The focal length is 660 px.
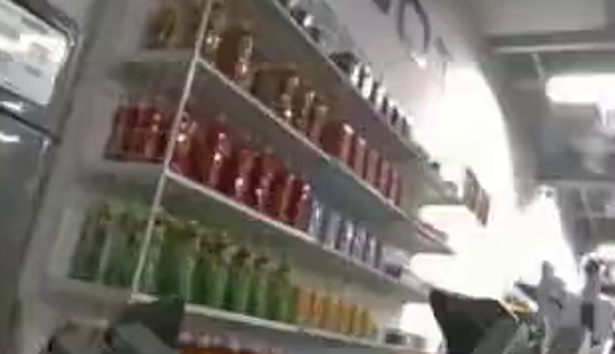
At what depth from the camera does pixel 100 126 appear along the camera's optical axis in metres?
1.88

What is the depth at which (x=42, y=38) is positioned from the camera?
27.29 inches

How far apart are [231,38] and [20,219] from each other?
56.17 inches

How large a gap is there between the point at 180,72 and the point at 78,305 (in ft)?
2.29

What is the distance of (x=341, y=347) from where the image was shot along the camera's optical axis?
10.453ft

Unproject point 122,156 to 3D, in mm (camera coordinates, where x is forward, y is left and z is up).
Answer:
(1839, 523, 59)

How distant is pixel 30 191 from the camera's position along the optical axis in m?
0.69

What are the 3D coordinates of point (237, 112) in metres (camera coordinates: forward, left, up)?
(2.098, 0.225, 0.207)

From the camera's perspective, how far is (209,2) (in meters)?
1.82

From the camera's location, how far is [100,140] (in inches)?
74.12

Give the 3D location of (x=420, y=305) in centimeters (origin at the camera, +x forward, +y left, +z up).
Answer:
(451.4, -75.9, -86.1)

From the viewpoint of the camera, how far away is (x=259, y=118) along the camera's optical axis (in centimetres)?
216.0

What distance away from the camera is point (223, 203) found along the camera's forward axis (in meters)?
2.00

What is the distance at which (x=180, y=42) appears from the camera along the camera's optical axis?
189.8 centimetres
